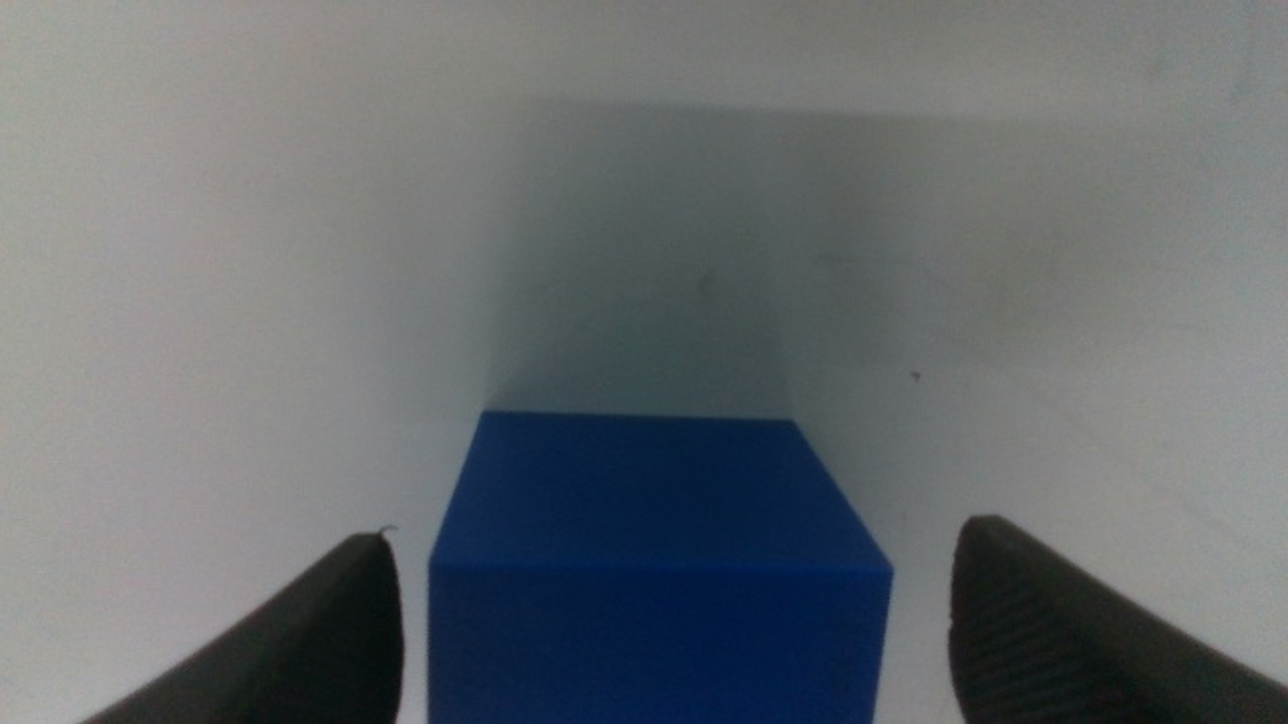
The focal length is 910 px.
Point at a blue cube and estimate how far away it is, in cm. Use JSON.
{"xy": [655, 574], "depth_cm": 10.7}
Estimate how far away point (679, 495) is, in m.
0.124
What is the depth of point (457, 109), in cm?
13.3
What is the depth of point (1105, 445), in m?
0.155
